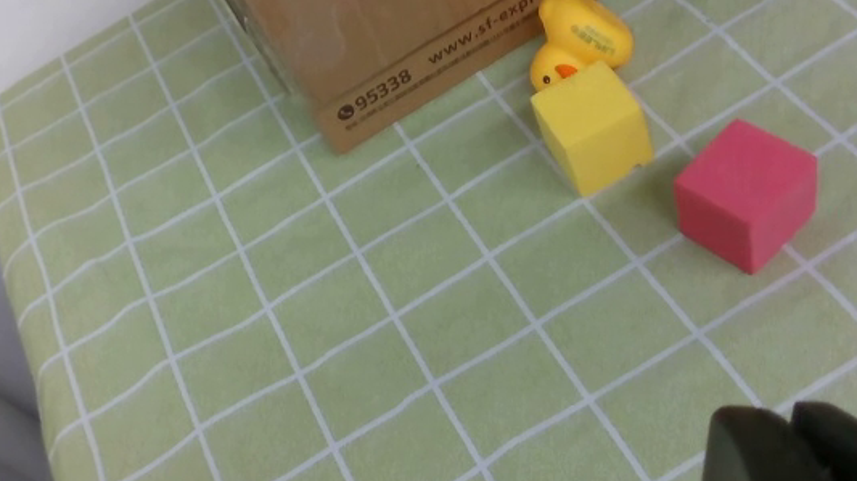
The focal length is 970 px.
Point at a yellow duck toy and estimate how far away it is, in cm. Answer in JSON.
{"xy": [587, 34], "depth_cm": 44.1}
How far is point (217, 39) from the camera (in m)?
0.584
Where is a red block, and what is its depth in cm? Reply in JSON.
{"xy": [748, 190], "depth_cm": 37.3}
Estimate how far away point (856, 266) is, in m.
0.383
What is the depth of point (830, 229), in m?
0.395
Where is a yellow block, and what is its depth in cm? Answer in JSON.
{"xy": [590, 121], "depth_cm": 41.4}
